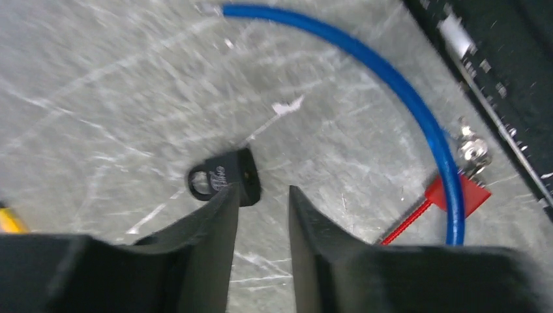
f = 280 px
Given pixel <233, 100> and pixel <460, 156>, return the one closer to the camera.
pixel <460, 156>
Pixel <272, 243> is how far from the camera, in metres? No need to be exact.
0.31 m
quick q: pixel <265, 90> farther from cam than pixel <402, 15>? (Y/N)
Y
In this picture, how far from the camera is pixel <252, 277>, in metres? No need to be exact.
0.34 m
